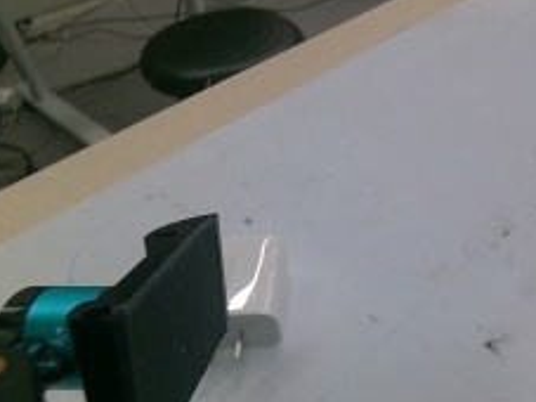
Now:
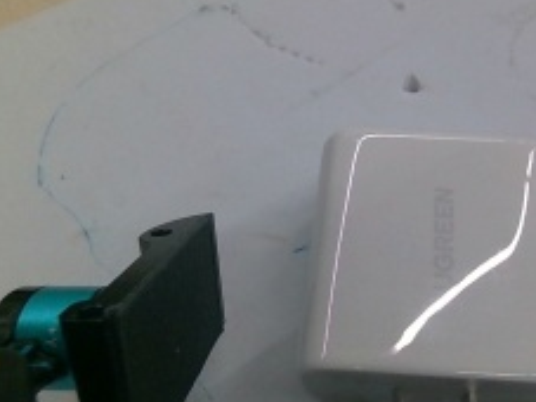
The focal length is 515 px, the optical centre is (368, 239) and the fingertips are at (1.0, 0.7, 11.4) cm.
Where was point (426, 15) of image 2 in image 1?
[258, 189]
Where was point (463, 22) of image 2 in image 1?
[276, 189]
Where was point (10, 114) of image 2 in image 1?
[55, 255]
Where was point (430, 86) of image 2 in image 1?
[256, 221]
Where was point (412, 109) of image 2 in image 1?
[245, 232]
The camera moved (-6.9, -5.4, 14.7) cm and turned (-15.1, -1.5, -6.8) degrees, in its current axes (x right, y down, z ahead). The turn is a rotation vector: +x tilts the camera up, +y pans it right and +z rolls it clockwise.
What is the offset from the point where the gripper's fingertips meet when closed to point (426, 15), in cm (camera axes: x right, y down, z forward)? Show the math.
Same point in image 1: (258, 189)
Lens distortion: small
Corrected for the turn = (258, 189) rotated by (15.1, 1.5, 6.8) degrees = (281, 33)
Parallax in x = 281 − 426 = -145 px
Pixels from centre = 281 − 368 = -87 px
Depth = (focal length × move right − pixels from centre × move ahead) ÷ parallax = (515 × (-6.9) − (-87) × 14.7) ÷ (-145) = (-3553.5 − (-1278.9)) ÷ (-145) = -2274.6 ÷ (-145) = 15.7 cm
Right of the camera = (x − centre x) × depth ÷ focal length = (426 − 368) × 15.7 ÷ 515 = 1.8 cm
Down from the camera = (y − centre y) × depth ÷ focal length = (15 − 239) × 15.7 ÷ 515 = -6.8 cm
Offset = (right, down, depth) − fingertips = (1.8, -6.8, 15.7) − (1.0, 0.7, 11.4) = (0.8, -7.5, 4.3) cm
Between the fingers? no
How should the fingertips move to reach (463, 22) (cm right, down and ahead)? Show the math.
Same point in image 1: (276, 189)
Lens distortion: small
Corrected for the turn = (276, 189) rotated by (15.1, 1.5, 6.8) degrees = (300, 35)
Parallax in x = 300 − 463 = -163 px
Pixels from centre = 300 − 368 = -68 px
Depth = (focal length × move right − pixels from centre × move ahead) ÷ parallax = (515 × (-6.9) − (-68) × 14.7) ÷ (-163) = (-3553.5 − (-999.6)) ÷ (-163) = -2553.9 ÷ (-163) = 15.7 cm
Right of the camera = (x − centre x) × depth ÷ focal length = (463 − 368) × 15.7 ÷ 515 = 2.9 cm
Down from the camera = (y − centre y) × depth ÷ focal length = (22 − 239) × 15.7 ÷ 515 = -6.6 cm
Offset = (right, down, depth) − fingertips = (2.9, -6.6, 15.7) − (1.0, 0.7, 11.4) = (1.9, -7.3, 4.3) cm
Between the fingers? no
